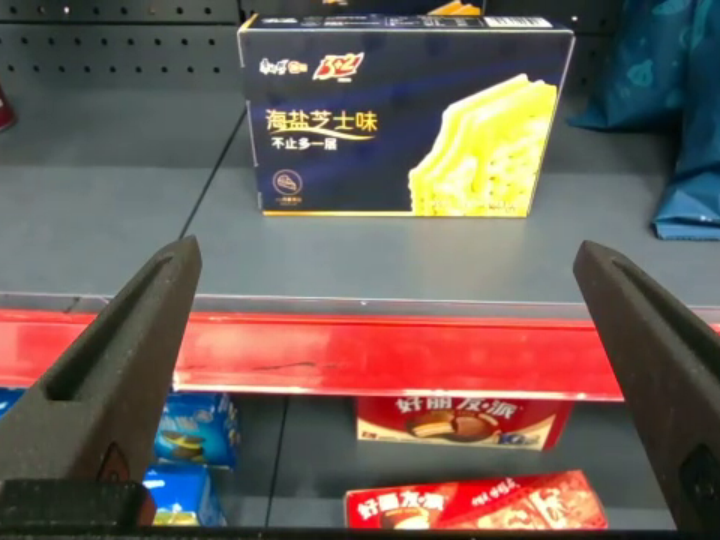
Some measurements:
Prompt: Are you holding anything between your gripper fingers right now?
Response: No, there is nothing held between my gripper fingers.

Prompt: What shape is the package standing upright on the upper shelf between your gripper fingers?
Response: It is a rectangular box.

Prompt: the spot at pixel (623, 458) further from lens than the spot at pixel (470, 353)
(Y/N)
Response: Y

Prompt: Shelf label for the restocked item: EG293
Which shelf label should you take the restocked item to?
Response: EG293

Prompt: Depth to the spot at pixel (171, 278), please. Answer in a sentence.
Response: The distance between the camera and the spot at pixel (171, 278) comes out to 10.5 centimetres.

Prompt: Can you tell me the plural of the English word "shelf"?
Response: Shelves

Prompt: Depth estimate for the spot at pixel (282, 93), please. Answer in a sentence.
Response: The picture puts the spot at pixel (282, 93) at a depth of 26.0 centimetres.

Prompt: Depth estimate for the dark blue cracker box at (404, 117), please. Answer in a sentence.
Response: The camera sees the dark blue cracker box at (404, 117) at a depth of 26.6 centimetres.

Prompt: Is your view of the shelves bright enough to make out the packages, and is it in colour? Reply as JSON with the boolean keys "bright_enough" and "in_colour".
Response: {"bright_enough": true, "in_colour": true}

